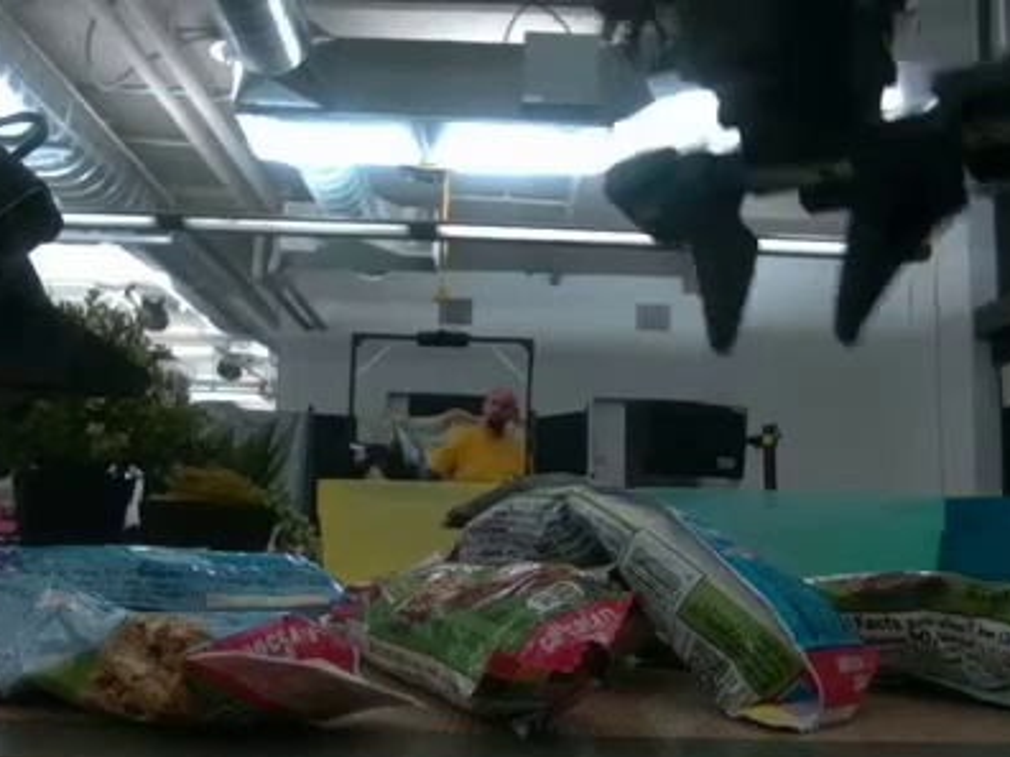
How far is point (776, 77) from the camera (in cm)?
32.9
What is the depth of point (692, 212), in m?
0.36
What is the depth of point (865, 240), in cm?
31.5
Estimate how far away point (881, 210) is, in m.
0.31
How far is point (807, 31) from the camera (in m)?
0.29
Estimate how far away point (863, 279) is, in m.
0.31
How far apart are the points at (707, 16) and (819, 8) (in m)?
0.04
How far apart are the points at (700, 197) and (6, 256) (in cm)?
35.7
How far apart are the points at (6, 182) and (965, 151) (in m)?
0.43
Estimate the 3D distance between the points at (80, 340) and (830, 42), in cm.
35.8
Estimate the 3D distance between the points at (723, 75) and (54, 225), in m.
0.36
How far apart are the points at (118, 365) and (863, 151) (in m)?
0.35
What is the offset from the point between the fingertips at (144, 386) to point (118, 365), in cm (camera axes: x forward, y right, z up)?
-1.0, -0.8, 0.9
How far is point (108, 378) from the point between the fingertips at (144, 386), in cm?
1.8
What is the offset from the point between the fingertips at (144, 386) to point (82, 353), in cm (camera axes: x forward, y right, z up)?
-1.7, -2.2, 1.5
